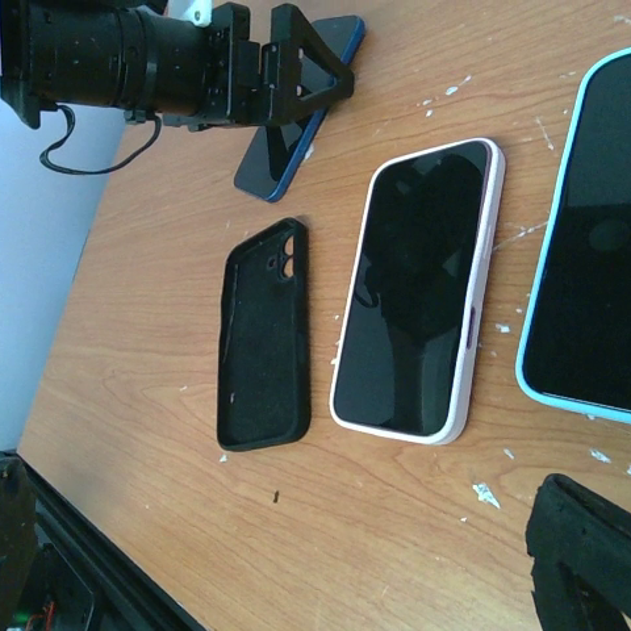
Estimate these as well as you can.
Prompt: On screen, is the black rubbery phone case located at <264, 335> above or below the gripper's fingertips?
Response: Above

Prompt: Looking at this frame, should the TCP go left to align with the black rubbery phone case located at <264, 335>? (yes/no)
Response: Yes

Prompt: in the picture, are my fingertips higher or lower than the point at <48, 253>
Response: Lower

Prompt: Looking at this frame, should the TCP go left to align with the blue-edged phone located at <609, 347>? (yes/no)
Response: No

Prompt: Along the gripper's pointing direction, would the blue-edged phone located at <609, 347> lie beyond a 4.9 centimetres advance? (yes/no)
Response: Yes

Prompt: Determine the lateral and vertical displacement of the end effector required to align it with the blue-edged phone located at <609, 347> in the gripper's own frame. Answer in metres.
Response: right: 0.116, down: 0.022

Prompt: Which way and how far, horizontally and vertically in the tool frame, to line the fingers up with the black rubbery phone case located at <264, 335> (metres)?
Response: left: 0.012, down: 0.097

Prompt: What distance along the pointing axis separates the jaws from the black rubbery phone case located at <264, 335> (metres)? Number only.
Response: 0.223

